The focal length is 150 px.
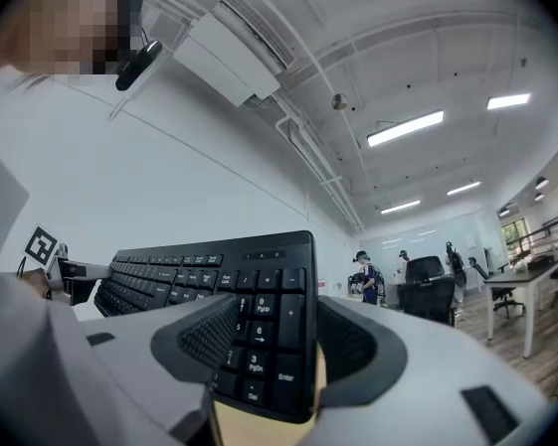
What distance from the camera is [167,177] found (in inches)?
32.34

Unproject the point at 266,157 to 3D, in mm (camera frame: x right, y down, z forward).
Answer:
(-168, -876, 1895)

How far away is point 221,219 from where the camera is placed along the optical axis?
3.686 feet

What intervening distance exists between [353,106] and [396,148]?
1.580m

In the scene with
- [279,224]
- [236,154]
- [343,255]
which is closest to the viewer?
[236,154]

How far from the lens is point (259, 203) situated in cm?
154.8

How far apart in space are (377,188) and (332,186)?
2546 millimetres

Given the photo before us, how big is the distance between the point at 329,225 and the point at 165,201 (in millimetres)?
3173

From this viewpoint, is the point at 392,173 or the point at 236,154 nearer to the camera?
the point at 236,154

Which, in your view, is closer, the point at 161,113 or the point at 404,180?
the point at 161,113

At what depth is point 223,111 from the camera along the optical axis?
1.415m

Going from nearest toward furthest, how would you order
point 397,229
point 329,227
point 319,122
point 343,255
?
point 319,122, point 329,227, point 343,255, point 397,229

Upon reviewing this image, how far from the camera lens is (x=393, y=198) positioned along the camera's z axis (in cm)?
431.9

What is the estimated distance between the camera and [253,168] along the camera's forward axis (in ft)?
5.283

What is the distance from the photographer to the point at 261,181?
166.8 centimetres

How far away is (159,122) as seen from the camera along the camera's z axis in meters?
0.802

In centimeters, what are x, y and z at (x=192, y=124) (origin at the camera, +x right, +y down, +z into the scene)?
(-74.8, -86.4, 105.3)

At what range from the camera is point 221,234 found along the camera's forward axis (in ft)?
3.581

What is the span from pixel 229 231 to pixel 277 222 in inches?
26.78

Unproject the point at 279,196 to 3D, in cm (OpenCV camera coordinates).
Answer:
(0.1, -34.5, 190.1)

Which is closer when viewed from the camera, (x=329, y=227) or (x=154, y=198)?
(x=154, y=198)

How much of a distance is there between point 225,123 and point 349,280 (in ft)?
14.062

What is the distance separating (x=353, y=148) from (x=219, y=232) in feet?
10.297
